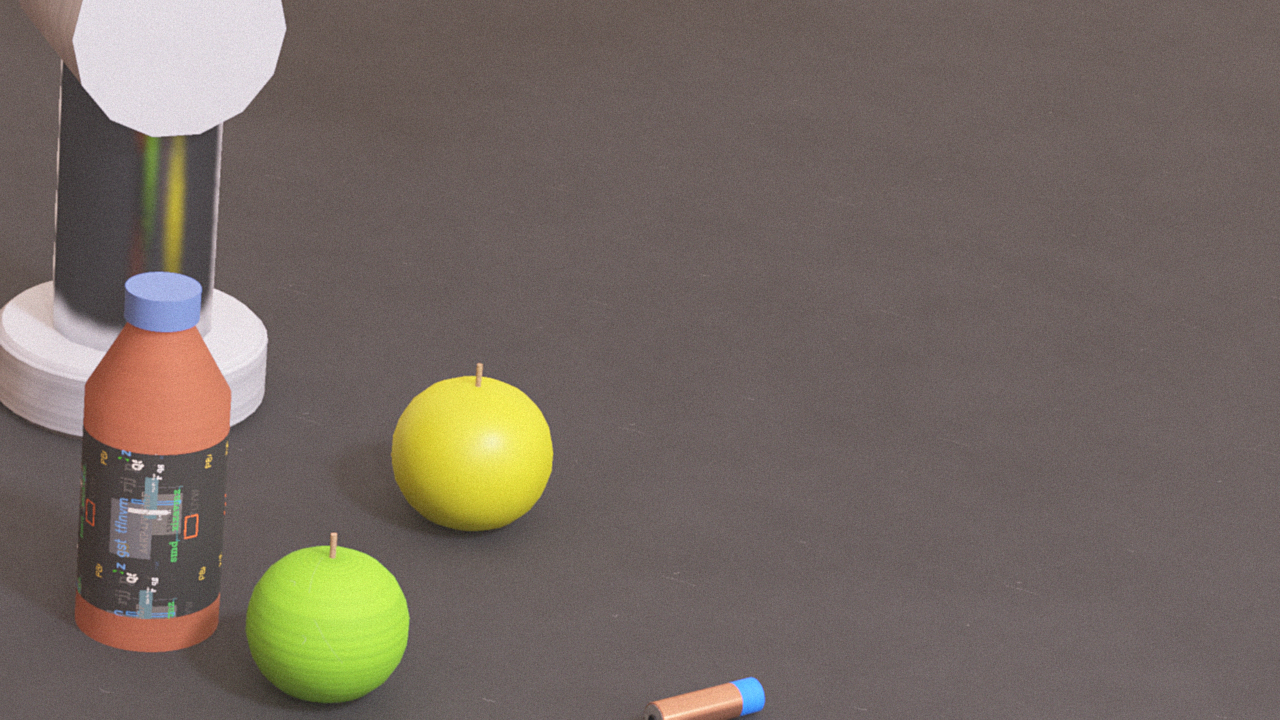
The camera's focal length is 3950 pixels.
Prompt: How much length does the bottle have?
Response: ~0.16 m

Prompt: Would the bottle make it through a 0.12 m-wide passage?
Response: Yes

Prompt: How far away does the bottle sit from the point where this was shot?
Response: ~1.57 m

Prompt: Depth reading at the battery?
Response: ~1.58 m

